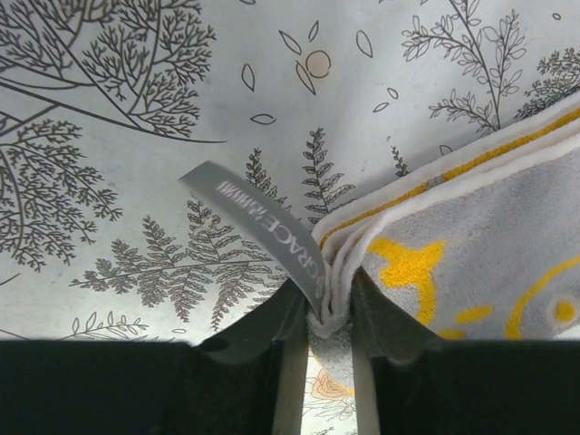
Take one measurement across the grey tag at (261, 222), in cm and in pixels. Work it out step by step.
Actual span ≈ 5.2 cm
Endpoints: (202, 163), (324, 285)
Span in the image = √((324 - 202)² + (285 - 163)²) = 173 px
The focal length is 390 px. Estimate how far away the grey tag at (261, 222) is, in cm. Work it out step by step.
Distance = focal length · actual span / span in the image = 390 · 5.2 / 173 = 11.7 cm
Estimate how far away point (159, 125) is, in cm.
10.2
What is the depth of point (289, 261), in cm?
11.3
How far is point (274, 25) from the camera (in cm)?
9.8
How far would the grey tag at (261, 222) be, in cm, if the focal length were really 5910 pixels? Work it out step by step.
Distance = focal length · actual span / span in the image = 5910 · 5.2 / 173 = 177.6 cm
